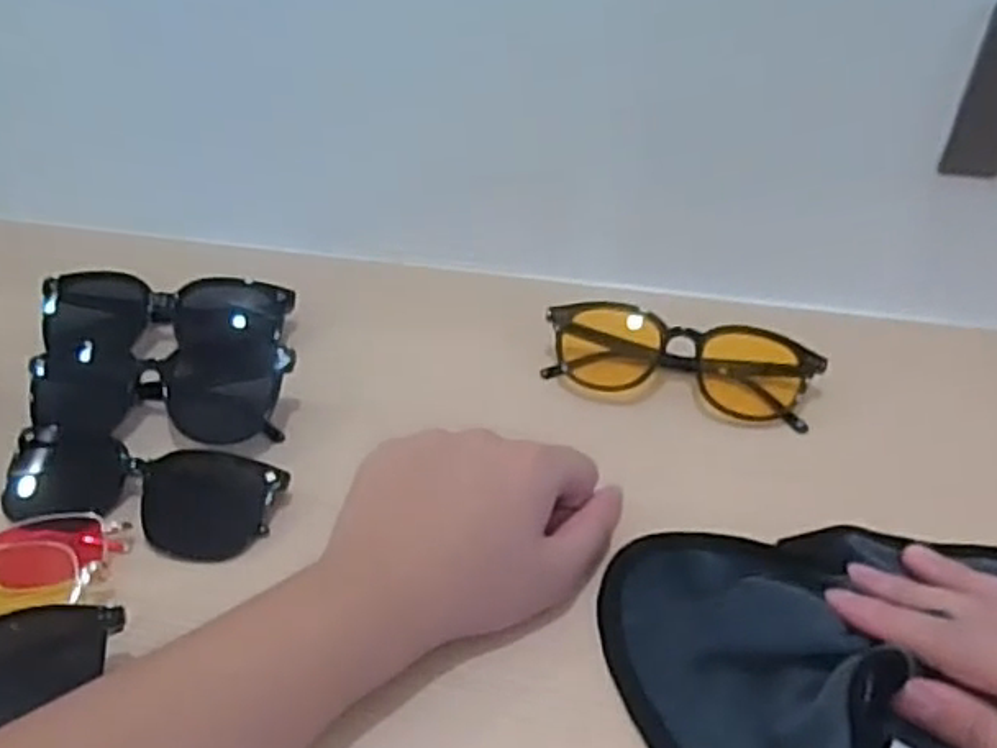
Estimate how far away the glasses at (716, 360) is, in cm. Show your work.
Opposite edges: (545, 317), (825, 371)
Physical size ≈ 15.4 cm
Apparent size = √((825 − 545)² + (371 − 317)²) = 285 px
Focal length ≈ 920 px
Distance from the camera = focal length × physical size / apparent size = 920 × 15.4 / 285 = 49.7 cm
